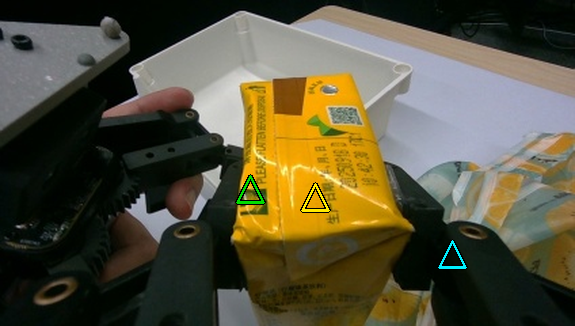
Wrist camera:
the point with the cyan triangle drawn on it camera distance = 0.063 meters.
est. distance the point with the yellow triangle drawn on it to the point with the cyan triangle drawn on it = 0.032 meters.
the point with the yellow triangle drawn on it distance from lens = 0.065 meters.
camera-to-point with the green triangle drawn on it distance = 0.067 meters.
